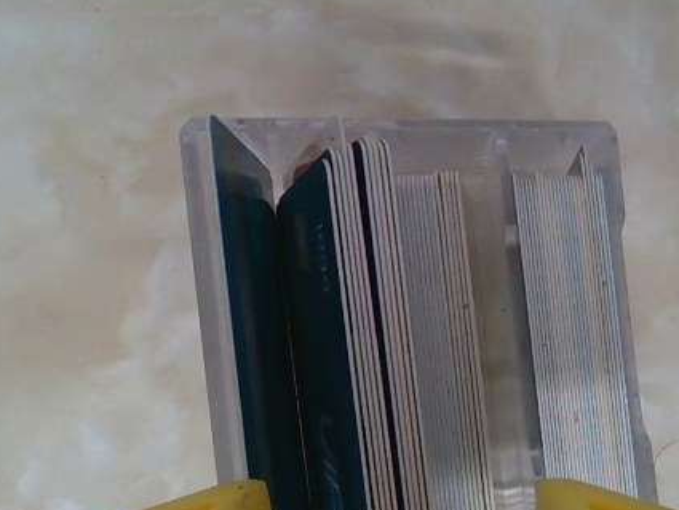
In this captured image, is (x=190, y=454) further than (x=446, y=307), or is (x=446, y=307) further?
(x=190, y=454)

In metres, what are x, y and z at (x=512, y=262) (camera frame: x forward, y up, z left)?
(0.133, -0.002, -0.037)

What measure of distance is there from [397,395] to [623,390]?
0.197ft

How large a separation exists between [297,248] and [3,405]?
9.7cm

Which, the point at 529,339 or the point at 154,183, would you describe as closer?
the point at 529,339

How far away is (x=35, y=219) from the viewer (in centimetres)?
17.1

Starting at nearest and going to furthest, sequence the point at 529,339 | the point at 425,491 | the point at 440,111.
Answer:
the point at 425,491, the point at 529,339, the point at 440,111

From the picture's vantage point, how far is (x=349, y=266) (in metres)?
0.103

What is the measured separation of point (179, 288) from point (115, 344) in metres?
0.022

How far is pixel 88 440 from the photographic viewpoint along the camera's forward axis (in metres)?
0.168

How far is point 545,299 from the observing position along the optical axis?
132 mm

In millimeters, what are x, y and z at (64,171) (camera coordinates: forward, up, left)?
(172, 22, 72)

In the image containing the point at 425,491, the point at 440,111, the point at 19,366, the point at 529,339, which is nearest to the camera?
the point at 425,491

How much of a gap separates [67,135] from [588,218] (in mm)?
134

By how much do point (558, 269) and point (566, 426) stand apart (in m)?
0.034

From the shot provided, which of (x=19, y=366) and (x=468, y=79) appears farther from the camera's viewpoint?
(x=468, y=79)

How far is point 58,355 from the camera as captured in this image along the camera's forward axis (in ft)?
0.554

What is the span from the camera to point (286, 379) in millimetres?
129

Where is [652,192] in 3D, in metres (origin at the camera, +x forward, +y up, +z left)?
(0.200, 0.021, -0.104)

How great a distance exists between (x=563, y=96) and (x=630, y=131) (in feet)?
0.087

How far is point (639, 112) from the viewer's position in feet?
0.661

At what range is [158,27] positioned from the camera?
0.179 meters

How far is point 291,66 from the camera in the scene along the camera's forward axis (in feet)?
0.604
